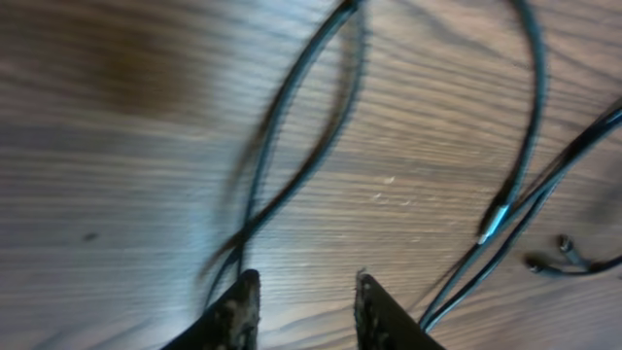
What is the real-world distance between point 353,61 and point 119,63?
86mm

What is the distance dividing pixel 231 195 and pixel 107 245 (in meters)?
0.054

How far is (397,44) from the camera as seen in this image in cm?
13.3

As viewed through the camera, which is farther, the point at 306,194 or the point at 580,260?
the point at 580,260

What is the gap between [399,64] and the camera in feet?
0.450

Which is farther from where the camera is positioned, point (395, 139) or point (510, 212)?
point (510, 212)

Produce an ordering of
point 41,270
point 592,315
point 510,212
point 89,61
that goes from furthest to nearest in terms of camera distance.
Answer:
1. point 592,315
2. point 510,212
3. point 41,270
4. point 89,61

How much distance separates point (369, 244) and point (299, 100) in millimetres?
91

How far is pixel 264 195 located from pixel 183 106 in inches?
2.00

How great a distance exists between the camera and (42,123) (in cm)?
10.5

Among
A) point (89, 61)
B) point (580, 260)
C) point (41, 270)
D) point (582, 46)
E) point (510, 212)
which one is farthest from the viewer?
point (580, 260)

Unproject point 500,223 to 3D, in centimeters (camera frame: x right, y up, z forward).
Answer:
(12.1, -3.1, 20.2)

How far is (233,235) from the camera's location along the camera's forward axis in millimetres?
146

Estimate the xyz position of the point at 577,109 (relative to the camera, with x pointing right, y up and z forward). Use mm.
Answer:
(157, 39, 185)

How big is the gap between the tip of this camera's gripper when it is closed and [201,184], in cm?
6.5

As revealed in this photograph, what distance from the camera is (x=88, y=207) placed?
12.1 centimetres

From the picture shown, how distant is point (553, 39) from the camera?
0.518 feet

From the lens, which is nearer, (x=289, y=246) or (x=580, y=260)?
(x=289, y=246)

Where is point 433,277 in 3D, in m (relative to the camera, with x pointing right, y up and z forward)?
(0.080, -0.067, 0.207)

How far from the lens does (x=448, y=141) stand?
0.536 ft

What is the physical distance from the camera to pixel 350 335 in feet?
0.670

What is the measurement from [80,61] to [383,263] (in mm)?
170

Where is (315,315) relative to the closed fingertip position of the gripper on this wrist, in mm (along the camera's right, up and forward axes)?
(3, -49, 91)

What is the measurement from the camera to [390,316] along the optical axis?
0.216ft

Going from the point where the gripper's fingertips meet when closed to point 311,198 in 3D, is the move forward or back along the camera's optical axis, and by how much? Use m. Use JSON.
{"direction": "forward", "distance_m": 0.056}

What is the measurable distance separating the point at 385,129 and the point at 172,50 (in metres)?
0.094

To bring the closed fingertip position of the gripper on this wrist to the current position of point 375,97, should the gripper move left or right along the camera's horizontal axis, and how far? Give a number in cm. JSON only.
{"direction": "right", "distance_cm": 2.9}
